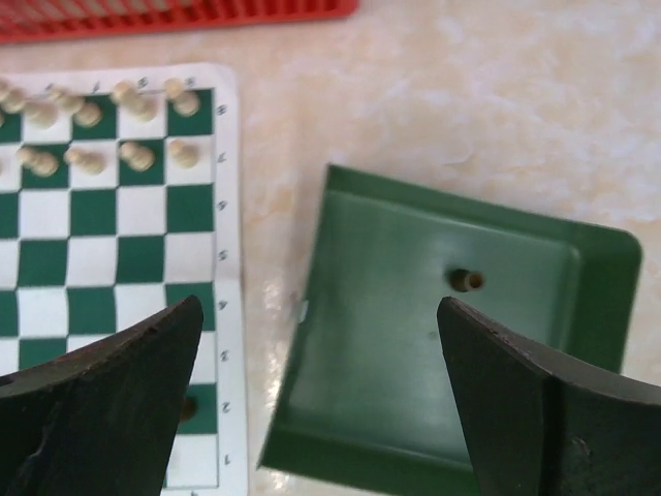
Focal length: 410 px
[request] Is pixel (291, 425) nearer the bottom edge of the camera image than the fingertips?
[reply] yes
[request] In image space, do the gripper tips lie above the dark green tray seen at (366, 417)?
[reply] yes
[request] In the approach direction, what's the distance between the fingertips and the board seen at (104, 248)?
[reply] ~11.6 centimeters
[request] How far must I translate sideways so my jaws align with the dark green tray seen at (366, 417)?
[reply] 3.0 centimeters to the right
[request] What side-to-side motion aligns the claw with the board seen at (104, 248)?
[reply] 16.5 centimeters to the left
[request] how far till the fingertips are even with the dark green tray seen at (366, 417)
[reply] ~1.5 centimeters
